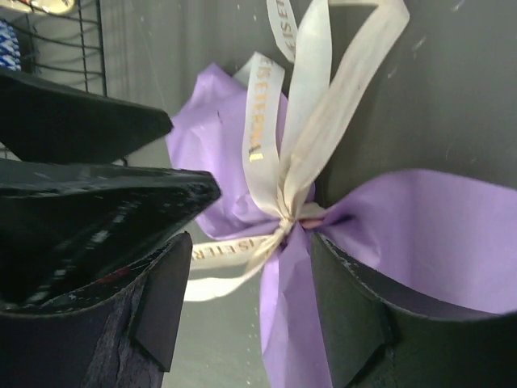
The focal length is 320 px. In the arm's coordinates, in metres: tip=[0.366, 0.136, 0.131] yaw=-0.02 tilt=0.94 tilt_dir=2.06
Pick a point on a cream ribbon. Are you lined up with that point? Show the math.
Cream ribbon: at (321, 108)
Going straight down, the gripper lands at: (317, 218)
Offset right in the image ~ 0.006 m
Offset up in the image ~ 0.071 m
Image right, in the arm's axes = (cos(yaw), sin(yaw)) = (cos(-0.02), sin(-0.02)) = (1.000, -0.020)
Image up, in the arm's axes = (-sin(yaw), cos(yaw)) = (0.020, 1.000)
Move = offset right * image right + offset up * image up = 0.006 * (1.000, -0.020) + 0.071 * (0.020, 1.000) = (0.007, 0.071) m
Target = tip + move = (0.366, 0.136) + (0.007, 0.071) = (0.373, 0.207) m
Distance to move = sqrt(0.007**2 + 0.071**2) = 0.071 m
Lined up (within 0.02 m)? 0.071 >= 0.02, so no
